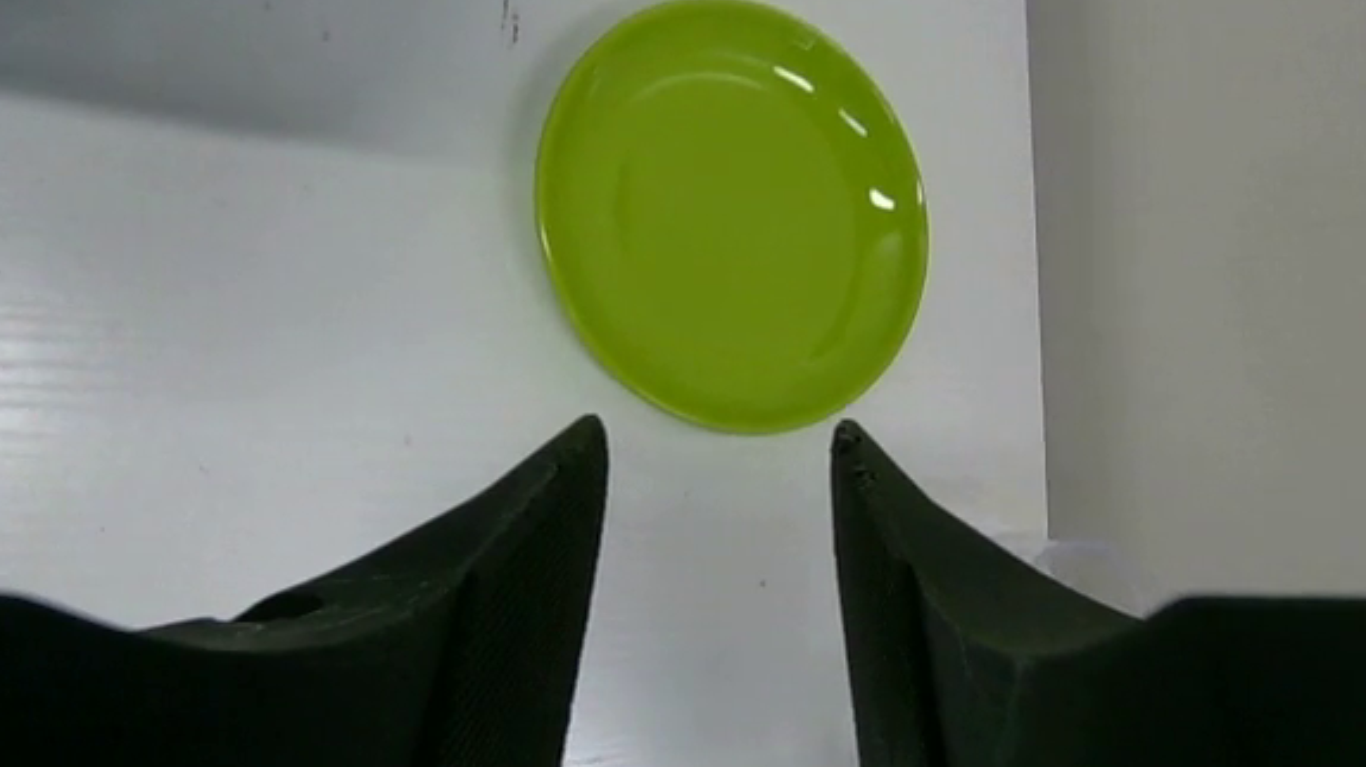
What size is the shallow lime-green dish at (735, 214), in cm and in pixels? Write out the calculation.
Real size ≈ 14.9 cm
Edge pixels: (662, 4), (801, 423)
Size in the image = √((801 − 662)² + (423 − 4)²) = 441 px
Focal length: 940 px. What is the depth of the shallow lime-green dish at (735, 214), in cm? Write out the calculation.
Distance = focal length × real size ÷ size in the image = 940 × 14.9 ÷ 441 = 31.8 cm
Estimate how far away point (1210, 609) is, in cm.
3.5
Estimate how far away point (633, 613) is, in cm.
29.8
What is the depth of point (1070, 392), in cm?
41.1
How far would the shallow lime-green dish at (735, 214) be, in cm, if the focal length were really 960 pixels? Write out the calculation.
Distance = focal length × real size ÷ size in the image = 960 × 14.9 ÷ 441 = 32.4 cm
